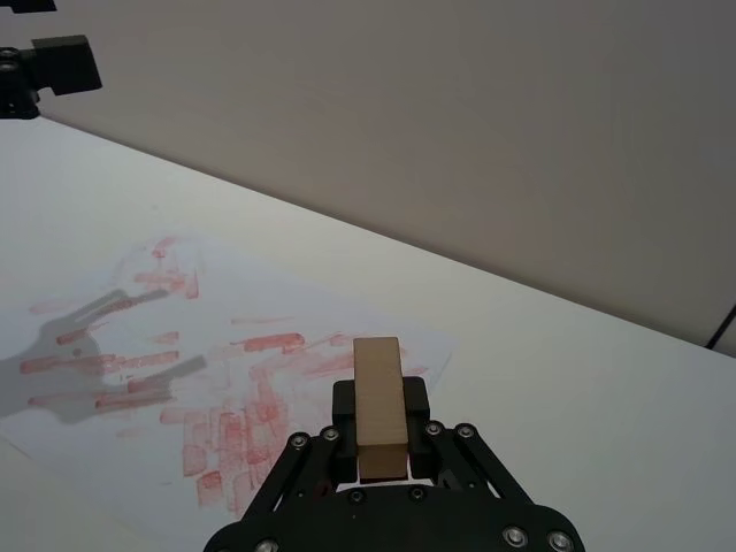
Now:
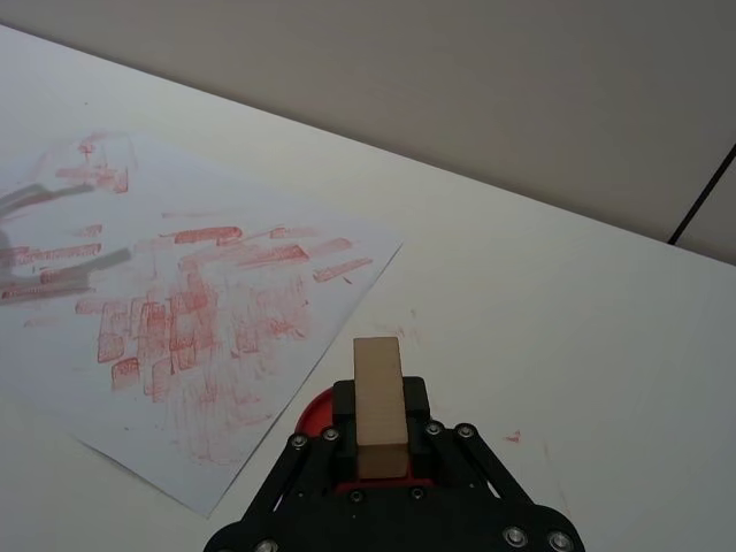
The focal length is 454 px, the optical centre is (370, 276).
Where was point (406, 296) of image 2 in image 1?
[461, 406]
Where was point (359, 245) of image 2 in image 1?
[413, 353]
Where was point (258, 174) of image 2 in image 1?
[314, 278]
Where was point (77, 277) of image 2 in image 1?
[159, 386]
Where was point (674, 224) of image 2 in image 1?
[711, 330]
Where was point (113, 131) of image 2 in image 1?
[181, 235]
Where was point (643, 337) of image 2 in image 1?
[693, 452]
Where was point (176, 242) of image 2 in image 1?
[245, 349]
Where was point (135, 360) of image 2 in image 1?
[217, 474]
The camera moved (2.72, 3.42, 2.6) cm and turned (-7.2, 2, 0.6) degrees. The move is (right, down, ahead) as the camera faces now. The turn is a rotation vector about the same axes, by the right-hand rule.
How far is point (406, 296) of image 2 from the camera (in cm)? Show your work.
In image 1: (461, 406)
Lens distortion: small
Without the rotation = (461, 406) rotated by (7.2, -2, -0.6) degrees = (443, 345)
Parallax in y = 345 - 296 = 49 px
Pixels from centre = 345 - 276 = 69 px
Depth = (focal length · move down - pixels from centre · move ahead) / parallax = (454 · 3.42 - 69 · 2.6) / 49 = (1552.68 - 179.4) / 49 = 1373.28 / 49 = 28.0 cm
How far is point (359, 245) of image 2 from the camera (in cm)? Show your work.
In image 1: (413, 353)
Lens distortion: small
Without the rotation = (413, 353) rotated by (7.2, -2, -0.6) degrees = (397, 295)
Parallax in y = 295 - 245 = 50 px
Pixels from centre = 295 - 276 = 19 px
Depth = (focal length · move down - pixels from centre · move ahead) / parallax = (454 · 3.42 - 19 · 2.6) / 50 = (1552.68 - 49.4) / 50 = 1503.28 / 50 = 30.1 cm
